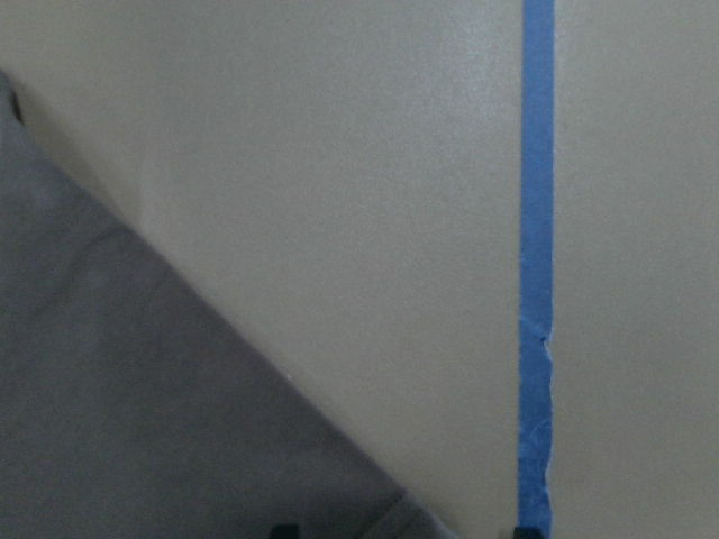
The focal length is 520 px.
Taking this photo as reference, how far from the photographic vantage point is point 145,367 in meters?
0.161

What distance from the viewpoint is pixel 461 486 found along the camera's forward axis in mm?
154

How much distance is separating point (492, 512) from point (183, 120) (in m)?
0.156

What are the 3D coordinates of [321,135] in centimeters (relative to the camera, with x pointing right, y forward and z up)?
(-1.3, 16.8, 4.3)

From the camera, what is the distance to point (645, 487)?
15.2 centimetres

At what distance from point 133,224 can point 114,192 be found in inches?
0.49

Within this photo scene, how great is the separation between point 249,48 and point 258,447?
12.8 centimetres

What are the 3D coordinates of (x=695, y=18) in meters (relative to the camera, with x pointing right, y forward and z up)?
(0.109, 0.168, 0.081)

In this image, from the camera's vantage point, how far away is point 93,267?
0.545 feet

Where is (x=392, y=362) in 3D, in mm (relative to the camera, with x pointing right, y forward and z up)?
(10, 159, -29)

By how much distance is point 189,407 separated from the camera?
15.9 cm

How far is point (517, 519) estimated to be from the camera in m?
0.152

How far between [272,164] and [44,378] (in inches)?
3.88

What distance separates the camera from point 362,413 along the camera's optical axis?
158mm

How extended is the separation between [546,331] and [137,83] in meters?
0.154

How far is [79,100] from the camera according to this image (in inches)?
6.81

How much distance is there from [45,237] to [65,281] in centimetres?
1.6

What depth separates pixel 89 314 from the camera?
16.4 centimetres
